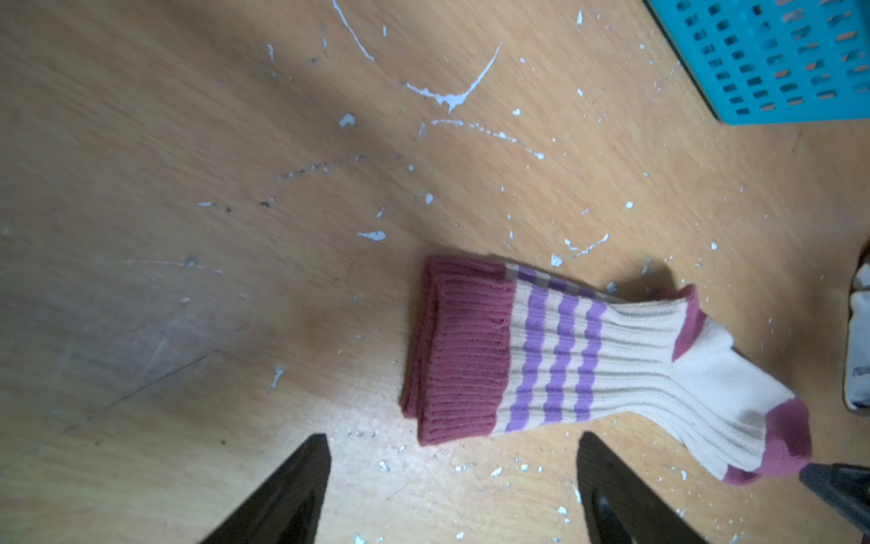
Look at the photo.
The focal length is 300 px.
Prompt: Relative to the teal basket at pixel 775,57, is the striped sock at pixel 533,352 up or down in the image?
Response: down

Prompt: On the image's horizontal axis, does the teal basket at pixel 775,57 fall left or right of the striped sock at pixel 533,352?
Response: right

